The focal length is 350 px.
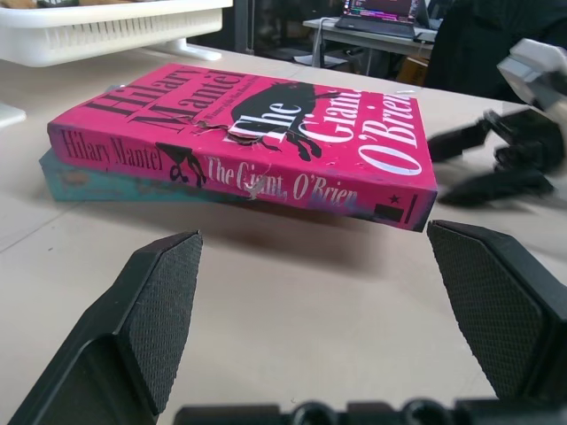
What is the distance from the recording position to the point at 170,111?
9.80 inches

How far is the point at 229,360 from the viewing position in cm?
15.7

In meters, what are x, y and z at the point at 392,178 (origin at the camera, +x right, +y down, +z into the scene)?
(0.060, -0.020, 0.193)

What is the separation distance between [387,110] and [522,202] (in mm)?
141

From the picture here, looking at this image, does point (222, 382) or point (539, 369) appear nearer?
point (539, 369)

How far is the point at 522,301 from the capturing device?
63mm

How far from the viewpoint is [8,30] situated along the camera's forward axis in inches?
12.23

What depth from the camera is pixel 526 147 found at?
26.4 cm

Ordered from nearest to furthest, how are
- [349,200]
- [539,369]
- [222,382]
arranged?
[539,369] → [222,382] → [349,200]

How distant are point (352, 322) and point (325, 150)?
4.02 inches

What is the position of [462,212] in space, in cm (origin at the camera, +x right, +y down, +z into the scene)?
(14.2, -0.2, 27.6)

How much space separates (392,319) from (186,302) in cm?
13.0

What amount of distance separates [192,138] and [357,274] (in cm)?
13.0

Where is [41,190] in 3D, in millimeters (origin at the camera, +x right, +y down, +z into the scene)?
(-178, -18, 252)

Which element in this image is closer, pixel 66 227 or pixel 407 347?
pixel 407 347

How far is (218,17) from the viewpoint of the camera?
0.548m

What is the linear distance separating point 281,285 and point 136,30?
38.1cm

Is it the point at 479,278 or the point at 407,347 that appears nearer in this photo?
the point at 479,278

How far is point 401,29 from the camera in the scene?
1162 millimetres

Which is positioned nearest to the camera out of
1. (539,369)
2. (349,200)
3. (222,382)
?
(539,369)

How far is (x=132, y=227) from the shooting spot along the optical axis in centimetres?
22.6

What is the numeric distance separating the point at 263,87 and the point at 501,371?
281 millimetres

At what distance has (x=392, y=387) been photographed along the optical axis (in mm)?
153
